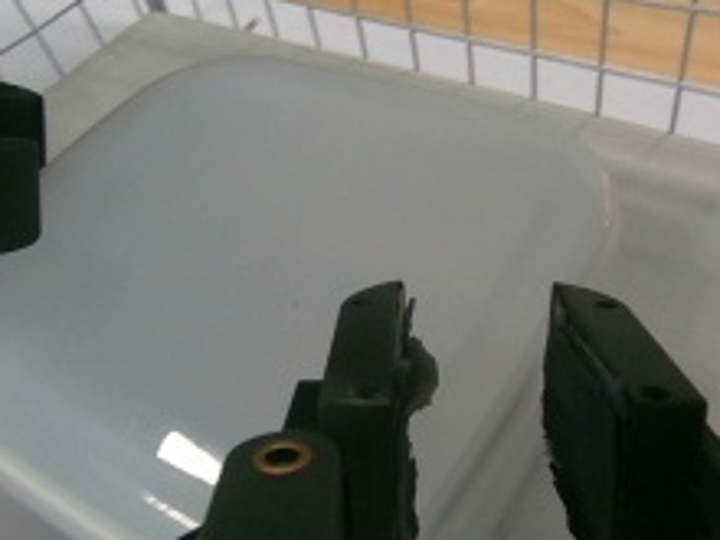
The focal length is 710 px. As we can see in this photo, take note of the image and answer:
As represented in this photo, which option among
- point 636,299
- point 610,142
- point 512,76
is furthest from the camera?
point 512,76

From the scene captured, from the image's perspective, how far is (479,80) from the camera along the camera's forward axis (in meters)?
0.288

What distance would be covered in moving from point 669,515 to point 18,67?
387 mm

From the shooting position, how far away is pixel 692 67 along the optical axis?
1.008 ft

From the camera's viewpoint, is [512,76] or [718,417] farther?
[512,76]

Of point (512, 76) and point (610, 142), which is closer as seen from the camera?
point (610, 142)

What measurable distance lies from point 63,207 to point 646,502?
16.5cm

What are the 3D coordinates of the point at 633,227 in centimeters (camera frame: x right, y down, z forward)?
(8.2, -1.3, 20.9)

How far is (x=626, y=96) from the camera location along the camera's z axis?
27.2 cm

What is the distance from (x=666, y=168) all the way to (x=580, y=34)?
0.462 ft

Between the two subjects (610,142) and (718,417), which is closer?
(718,417)

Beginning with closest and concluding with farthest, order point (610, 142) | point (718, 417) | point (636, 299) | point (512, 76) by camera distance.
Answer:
point (718, 417), point (636, 299), point (610, 142), point (512, 76)

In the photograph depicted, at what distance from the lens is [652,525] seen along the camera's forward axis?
0.071 m

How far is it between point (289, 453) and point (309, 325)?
0.096 m

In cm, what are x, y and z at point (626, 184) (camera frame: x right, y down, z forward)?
(8.5, -2.7, 22.1)

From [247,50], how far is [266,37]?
1.3 centimetres

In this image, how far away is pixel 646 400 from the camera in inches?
2.64

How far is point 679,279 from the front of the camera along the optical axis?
19.2cm

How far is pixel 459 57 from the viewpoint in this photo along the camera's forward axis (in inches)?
11.81

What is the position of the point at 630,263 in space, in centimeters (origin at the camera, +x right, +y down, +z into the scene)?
(7.8, -0.2, 20.0)

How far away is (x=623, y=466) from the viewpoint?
0.070 m

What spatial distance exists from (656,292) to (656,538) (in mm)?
132

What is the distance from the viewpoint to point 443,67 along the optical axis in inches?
11.69
